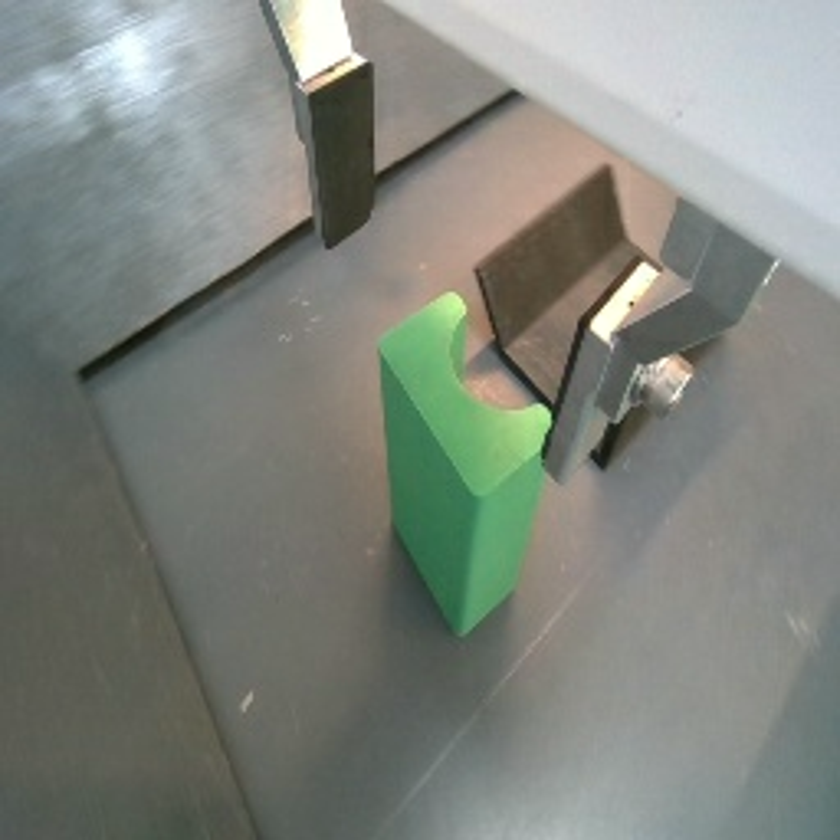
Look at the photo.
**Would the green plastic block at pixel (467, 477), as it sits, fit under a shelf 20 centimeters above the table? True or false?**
True.

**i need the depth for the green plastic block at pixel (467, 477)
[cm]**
About 15.9 centimeters.

